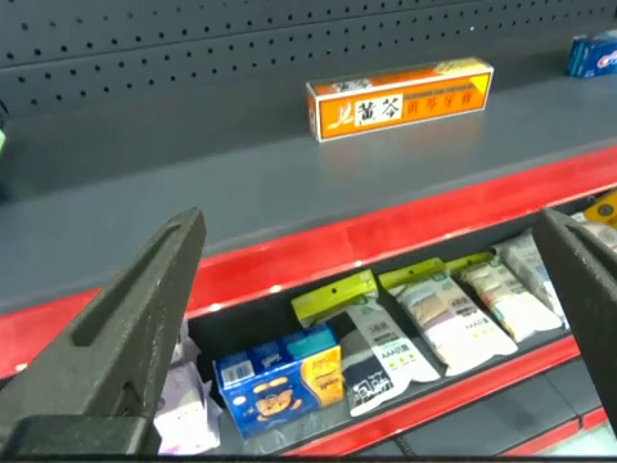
[request] I'm about to grab the orange box. How wide is it?
[A] 5 cm
[B] 8 cm
[C] 14 cm
[reply] A
[request] Tell me the distance from the camera to the orange box.
[A] 40 cm
[B] 76 cm
[reply] A
